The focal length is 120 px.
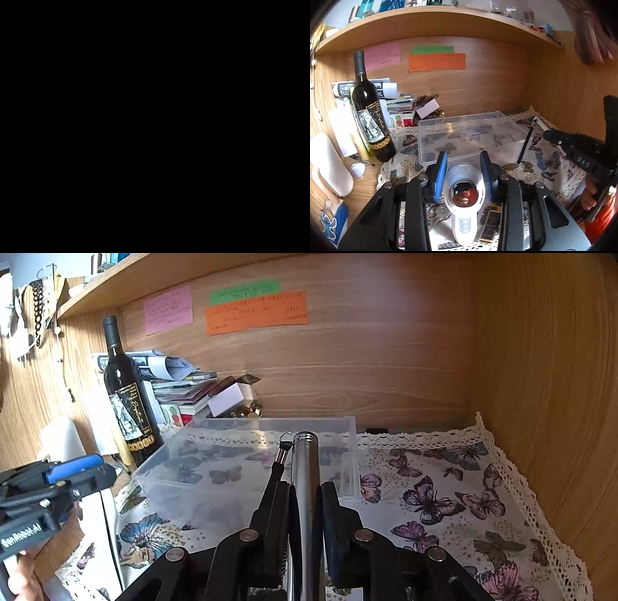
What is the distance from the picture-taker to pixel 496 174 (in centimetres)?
7.9

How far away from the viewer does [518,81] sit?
496 mm

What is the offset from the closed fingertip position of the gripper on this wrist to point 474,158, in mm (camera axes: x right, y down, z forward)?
(20, 27, 83)

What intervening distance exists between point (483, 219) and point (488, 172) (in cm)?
14.8

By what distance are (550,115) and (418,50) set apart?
1.835 ft

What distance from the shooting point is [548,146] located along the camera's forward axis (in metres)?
0.327

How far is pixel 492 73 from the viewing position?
44.7cm

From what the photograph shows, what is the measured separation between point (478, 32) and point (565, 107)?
400 mm

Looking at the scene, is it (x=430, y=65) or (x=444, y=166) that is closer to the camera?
(x=444, y=166)

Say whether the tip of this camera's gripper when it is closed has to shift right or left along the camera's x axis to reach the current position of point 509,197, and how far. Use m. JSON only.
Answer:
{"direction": "right", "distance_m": 0.026}

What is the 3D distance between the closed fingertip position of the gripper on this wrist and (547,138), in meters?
0.146

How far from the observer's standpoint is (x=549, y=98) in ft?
1.261

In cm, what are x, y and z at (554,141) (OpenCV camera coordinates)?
(14.7, 2.6, 14.9)

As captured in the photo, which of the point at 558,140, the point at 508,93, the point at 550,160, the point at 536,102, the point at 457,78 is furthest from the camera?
the point at 508,93

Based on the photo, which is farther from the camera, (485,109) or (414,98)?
(485,109)

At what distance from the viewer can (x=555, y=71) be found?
322mm

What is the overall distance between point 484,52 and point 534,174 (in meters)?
0.442

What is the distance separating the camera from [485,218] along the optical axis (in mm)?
157

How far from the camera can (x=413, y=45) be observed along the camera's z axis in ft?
1.001

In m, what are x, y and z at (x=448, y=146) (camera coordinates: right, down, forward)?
(-0.044, 0.060, 0.334)

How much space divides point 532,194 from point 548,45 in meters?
0.446

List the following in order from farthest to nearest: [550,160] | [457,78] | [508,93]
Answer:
[508,93] → [457,78] → [550,160]

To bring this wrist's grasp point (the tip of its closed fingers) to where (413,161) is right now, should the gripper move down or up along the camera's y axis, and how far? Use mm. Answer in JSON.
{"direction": "down", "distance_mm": 57}

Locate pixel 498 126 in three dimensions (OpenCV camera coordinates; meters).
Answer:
(0.121, 0.007, 0.402)

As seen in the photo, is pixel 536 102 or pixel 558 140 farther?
pixel 536 102

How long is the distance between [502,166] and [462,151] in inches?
4.47

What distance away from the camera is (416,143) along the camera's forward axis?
324 millimetres
